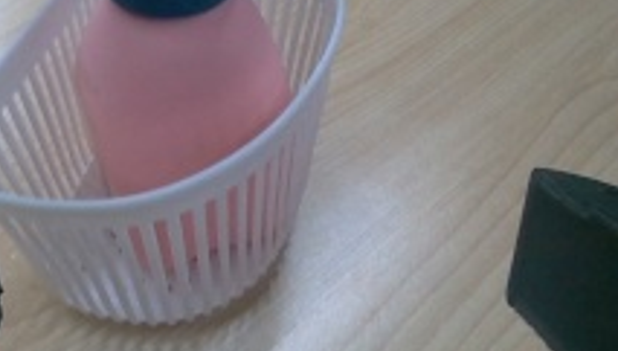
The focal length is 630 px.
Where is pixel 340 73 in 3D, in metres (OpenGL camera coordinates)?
(0.015, 0.051, -0.326)

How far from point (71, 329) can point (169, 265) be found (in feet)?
0.22

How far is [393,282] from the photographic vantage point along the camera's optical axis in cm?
25.8

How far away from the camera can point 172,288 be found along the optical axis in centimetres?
20.5

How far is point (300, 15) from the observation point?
24.1 cm

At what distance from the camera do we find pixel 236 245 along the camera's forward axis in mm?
208

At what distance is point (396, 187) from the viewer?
0.943ft

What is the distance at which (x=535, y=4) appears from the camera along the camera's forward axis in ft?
1.22

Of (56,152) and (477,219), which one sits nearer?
(56,152)

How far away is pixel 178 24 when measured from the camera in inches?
6.62

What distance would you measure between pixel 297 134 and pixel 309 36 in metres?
0.06

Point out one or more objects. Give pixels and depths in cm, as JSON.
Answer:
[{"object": "pink bottle", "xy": [175, 94], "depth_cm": 17.6}, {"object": "white slatted plastic basket", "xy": [224, 248], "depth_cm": 20.2}]

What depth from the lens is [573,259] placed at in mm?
91

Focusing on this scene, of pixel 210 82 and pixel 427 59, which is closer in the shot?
pixel 210 82

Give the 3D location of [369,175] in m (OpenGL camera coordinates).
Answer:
(0.026, 0.000, -0.290)

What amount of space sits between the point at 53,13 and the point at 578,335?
0.593 feet

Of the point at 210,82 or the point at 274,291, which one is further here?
the point at 274,291
